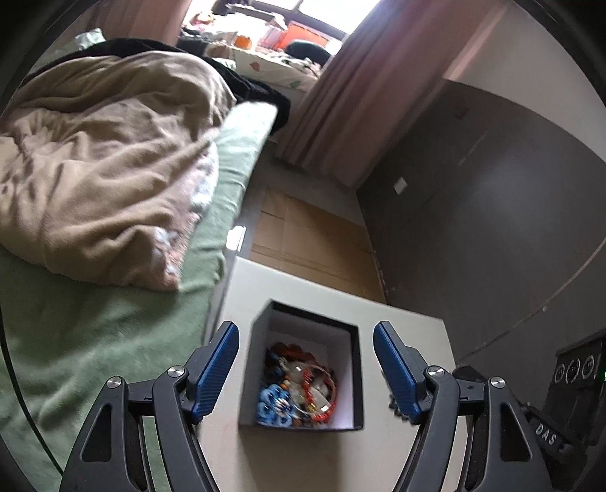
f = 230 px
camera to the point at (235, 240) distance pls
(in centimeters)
89.7 cm
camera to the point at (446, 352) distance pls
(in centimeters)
37.2 cm
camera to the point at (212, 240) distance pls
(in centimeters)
30.4 cm
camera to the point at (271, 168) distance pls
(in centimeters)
137.4 cm
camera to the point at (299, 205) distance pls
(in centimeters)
126.2 cm
